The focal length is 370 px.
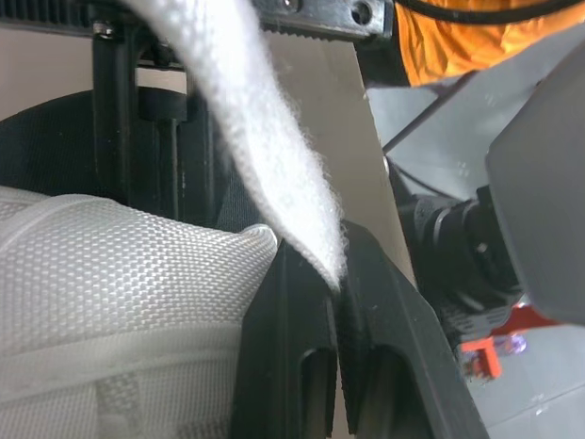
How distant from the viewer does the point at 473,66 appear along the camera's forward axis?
83.1cm

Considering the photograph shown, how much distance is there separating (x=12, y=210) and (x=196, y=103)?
0.048 meters

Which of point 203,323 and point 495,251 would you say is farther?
point 495,251

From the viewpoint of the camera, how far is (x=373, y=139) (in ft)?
0.707

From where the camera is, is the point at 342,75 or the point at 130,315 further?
the point at 342,75

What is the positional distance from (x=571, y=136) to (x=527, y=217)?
5.4 centimetres

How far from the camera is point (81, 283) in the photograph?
0.067 metres

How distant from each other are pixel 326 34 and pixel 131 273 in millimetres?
71

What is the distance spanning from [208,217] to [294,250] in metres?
0.031

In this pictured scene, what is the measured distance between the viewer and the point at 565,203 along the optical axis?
21.2 cm

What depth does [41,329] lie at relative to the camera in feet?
0.205

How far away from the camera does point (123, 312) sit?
0.067 metres

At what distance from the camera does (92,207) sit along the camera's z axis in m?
0.080

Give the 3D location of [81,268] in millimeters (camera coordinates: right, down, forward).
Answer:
(-39, 9, 68)

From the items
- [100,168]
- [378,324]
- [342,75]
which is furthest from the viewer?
[342,75]

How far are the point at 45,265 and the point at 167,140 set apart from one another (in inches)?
1.57

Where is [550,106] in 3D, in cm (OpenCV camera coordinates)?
(15.5, -6.8, 22.0)

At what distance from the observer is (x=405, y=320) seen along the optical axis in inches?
2.43

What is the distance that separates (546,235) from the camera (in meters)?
0.226

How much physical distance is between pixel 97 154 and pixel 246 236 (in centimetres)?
4.1

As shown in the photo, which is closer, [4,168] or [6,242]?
[6,242]

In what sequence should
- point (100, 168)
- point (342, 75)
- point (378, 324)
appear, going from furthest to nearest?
point (342, 75) → point (100, 168) → point (378, 324)

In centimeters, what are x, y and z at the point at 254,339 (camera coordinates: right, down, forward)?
(-0.6, 2.0, 6.1)
